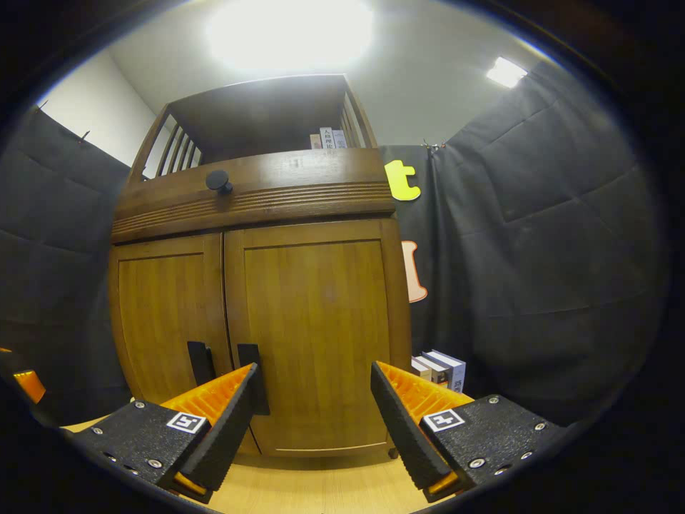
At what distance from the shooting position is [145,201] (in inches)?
12.70

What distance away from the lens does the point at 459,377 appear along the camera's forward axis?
42.9 cm

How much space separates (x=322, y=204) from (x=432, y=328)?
994 millimetres

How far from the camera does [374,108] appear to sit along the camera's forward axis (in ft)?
4.133

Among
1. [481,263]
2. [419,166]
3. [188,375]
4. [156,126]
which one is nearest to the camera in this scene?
[188,375]

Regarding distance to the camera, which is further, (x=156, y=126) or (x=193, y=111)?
(x=193, y=111)

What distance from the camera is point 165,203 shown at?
0.329 metres

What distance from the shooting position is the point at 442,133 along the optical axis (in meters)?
1.216

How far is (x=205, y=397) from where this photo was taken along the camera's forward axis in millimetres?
79

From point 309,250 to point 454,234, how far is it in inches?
35.74

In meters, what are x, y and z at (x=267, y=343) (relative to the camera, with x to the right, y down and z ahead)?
(-0.108, 0.146, 0.303)

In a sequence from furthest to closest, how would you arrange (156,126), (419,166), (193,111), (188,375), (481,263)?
(419,166) > (481,263) > (193,111) > (156,126) > (188,375)

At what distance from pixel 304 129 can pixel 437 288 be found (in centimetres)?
101.1

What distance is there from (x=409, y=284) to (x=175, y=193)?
104.5cm

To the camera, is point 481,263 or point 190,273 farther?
point 481,263

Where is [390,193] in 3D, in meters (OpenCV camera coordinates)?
(0.086, -0.126, 0.380)

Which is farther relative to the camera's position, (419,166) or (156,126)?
(419,166)

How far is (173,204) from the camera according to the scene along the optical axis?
1.084ft

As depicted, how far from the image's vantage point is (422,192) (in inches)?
46.55

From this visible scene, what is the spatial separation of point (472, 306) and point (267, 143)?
1.121 meters

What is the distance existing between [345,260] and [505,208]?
766mm

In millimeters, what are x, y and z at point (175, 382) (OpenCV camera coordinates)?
(-284, 252, 263)

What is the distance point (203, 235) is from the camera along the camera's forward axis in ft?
1.061
